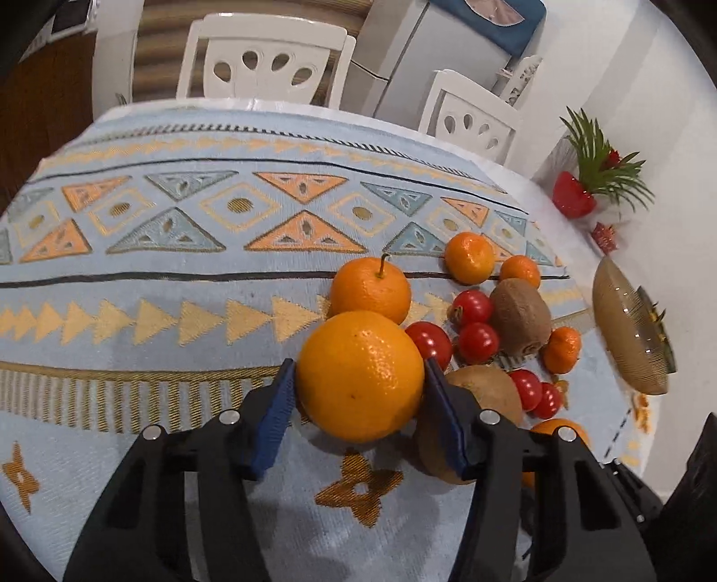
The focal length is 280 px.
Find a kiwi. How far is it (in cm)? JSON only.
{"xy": [521, 314], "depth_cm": 16.7}
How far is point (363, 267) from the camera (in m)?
0.146
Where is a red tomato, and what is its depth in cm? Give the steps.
Pixel: (429, 338)
Opposite edges: (418, 321), (447, 365)
Span in the image = √((447 − 418)² + (365 − 321)²) = 53 px
True span ≈ 2.9 cm
Distance = focal length × true span / span in the image = 280 × 2.9 / 53 = 15.3 cm
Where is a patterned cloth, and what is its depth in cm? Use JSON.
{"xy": [173, 253], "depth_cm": 14.3}
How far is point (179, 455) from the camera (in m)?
0.058
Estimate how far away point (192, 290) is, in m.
0.137
